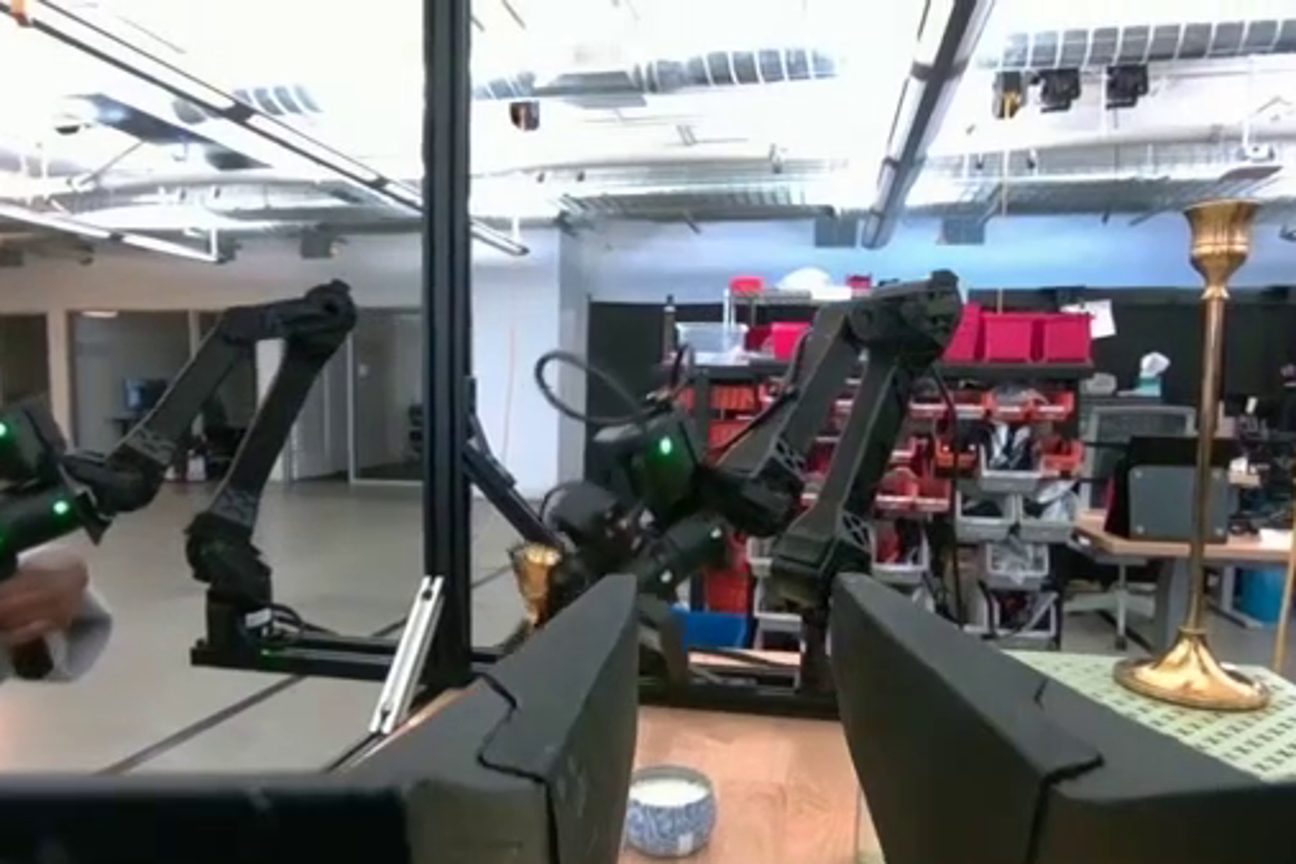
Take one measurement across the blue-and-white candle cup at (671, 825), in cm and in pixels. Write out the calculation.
True size ≈ 5.9 cm
Endpoints: (671, 768), (671, 857)
Size in the image = 857 − 768 = 89 px
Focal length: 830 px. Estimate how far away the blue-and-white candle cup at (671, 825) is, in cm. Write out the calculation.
Distance from the camera = focal length × true size / size in the image = 830 × 5.9 / 89 = 55.0 cm
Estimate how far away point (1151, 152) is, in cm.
426.5
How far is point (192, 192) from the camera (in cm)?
496.2
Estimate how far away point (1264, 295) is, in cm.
441.0
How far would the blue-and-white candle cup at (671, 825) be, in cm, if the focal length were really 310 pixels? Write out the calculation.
Distance from the camera = focal length × true size / size in the image = 310 × 5.9 / 89 = 20.6 cm
